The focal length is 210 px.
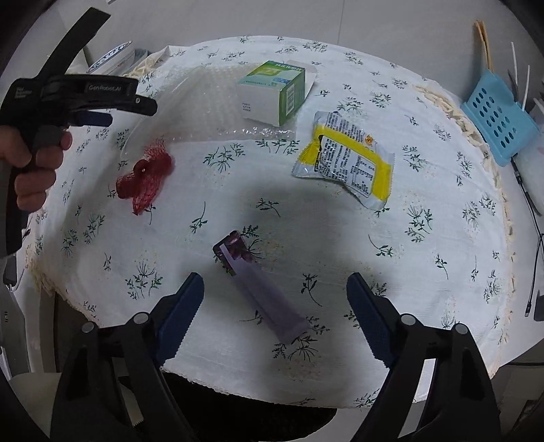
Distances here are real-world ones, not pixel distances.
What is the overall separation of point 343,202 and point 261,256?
9.2 centimetres

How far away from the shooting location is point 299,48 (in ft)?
1.000

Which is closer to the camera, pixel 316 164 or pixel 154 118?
pixel 316 164

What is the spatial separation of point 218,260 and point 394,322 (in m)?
0.146

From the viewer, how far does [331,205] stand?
192 millimetres

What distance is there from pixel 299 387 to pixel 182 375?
0.105m

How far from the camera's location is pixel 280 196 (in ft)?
0.640

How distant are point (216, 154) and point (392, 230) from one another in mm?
199

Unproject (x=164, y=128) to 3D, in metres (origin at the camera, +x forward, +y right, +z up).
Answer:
(0.235, -0.153, 0.127)

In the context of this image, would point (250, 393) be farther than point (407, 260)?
No

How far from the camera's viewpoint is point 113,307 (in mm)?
158

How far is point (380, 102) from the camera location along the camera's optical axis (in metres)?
0.247

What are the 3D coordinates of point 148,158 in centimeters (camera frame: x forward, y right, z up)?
(19.4, -14.3, 7.0)

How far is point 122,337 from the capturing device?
0.053 meters

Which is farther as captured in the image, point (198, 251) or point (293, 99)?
point (293, 99)

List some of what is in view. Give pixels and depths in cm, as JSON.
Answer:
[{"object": "floral tablecloth", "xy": [425, 238], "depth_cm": 17.8}, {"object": "purple sachet", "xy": [258, 289], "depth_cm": 16.5}]

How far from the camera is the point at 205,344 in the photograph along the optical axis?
149mm

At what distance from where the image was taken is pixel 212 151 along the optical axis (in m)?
0.216
